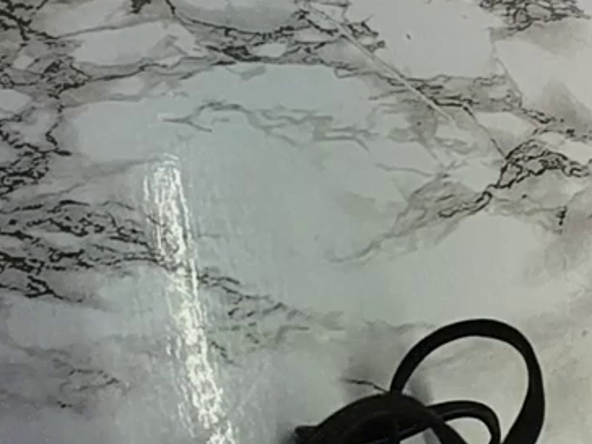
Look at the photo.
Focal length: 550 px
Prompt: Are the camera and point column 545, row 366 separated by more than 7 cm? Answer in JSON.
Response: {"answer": true}

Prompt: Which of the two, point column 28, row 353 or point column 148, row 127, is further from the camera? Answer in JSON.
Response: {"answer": "point column 148, row 127"}

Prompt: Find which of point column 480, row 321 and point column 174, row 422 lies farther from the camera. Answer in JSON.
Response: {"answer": "point column 480, row 321"}

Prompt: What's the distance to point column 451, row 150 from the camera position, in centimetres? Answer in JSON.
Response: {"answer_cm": 15.6}

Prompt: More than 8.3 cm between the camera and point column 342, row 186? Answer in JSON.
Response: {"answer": true}

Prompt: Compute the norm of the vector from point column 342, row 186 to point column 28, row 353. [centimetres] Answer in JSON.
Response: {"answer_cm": 8.6}

